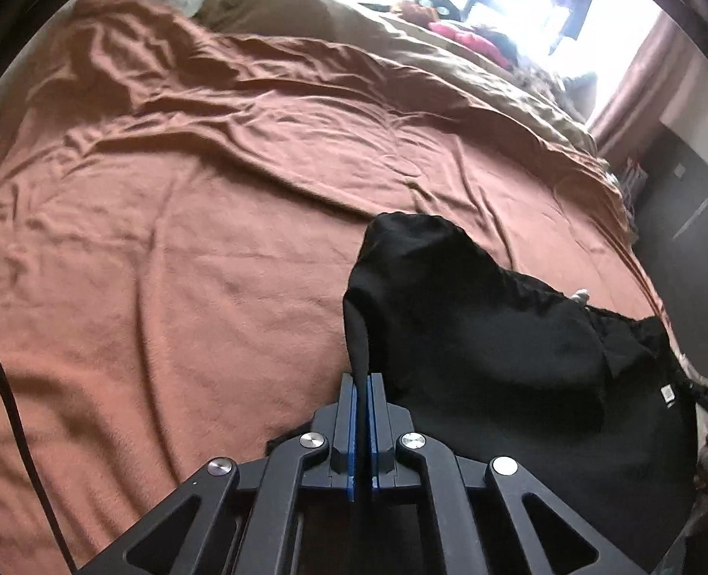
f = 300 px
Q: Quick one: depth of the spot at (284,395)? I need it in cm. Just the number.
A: 14.6
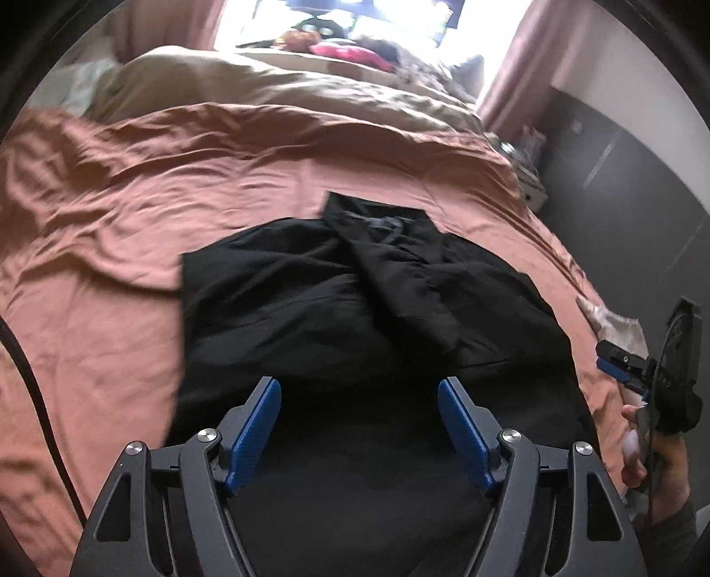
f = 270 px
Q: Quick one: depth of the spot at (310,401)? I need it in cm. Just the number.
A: 20.4
